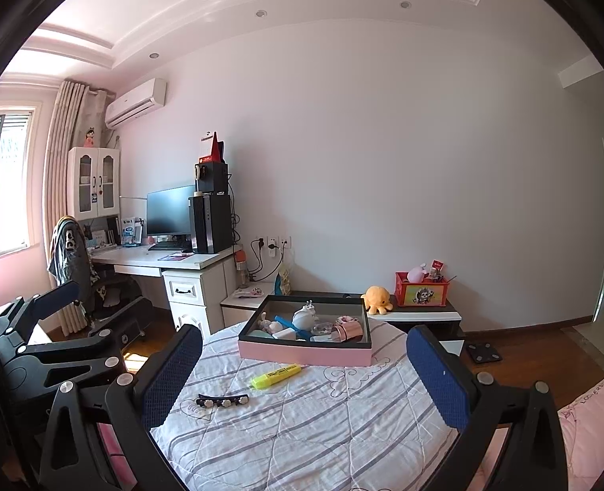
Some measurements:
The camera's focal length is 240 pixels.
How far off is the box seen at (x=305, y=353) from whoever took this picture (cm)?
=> That's 46.3 cm.
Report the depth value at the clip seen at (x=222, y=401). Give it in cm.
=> The depth is 33.7 cm.
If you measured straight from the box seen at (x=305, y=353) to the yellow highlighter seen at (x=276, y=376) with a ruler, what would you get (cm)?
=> About 7.9 cm.
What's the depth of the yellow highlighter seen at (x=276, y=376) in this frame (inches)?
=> Looks like 16.3 in.
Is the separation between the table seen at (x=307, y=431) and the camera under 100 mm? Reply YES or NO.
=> NO.
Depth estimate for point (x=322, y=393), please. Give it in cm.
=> Approximately 37.7 cm.
